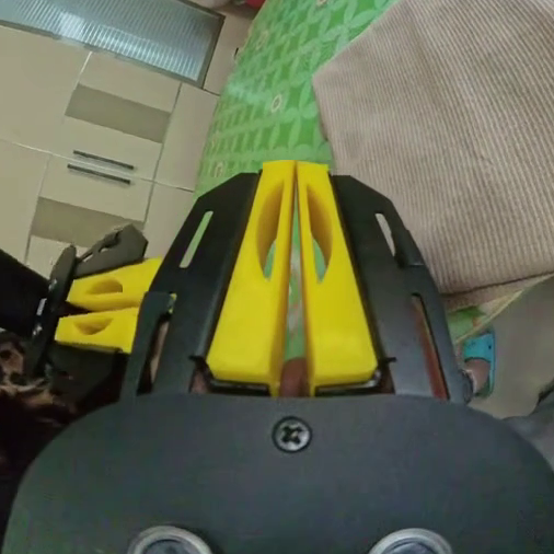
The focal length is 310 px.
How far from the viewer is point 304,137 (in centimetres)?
50.1

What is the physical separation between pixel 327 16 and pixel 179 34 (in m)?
1.167

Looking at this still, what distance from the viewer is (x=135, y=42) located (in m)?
1.100

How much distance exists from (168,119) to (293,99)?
0.972 metres

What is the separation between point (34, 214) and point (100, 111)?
0.530m

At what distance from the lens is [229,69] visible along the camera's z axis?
4.432 ft

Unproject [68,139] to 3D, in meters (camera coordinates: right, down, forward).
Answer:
(-0.915, -0.533, 1.062)

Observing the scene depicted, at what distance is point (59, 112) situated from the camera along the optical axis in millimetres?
1015

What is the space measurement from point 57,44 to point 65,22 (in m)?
0.128

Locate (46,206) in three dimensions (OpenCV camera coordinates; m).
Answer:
(-0.966, -0.238, 1.061)

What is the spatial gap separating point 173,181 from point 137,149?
0.729ft

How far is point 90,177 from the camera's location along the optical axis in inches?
44.93

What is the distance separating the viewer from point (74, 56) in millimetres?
981

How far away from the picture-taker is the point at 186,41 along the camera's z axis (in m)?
1.217

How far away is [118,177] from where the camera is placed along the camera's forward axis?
1.203m

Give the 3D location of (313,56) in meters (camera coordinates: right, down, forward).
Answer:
(0.068, -0.430, 0.497)

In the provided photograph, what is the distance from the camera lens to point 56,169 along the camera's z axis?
105.8 centimetres

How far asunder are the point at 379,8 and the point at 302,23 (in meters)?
0.304
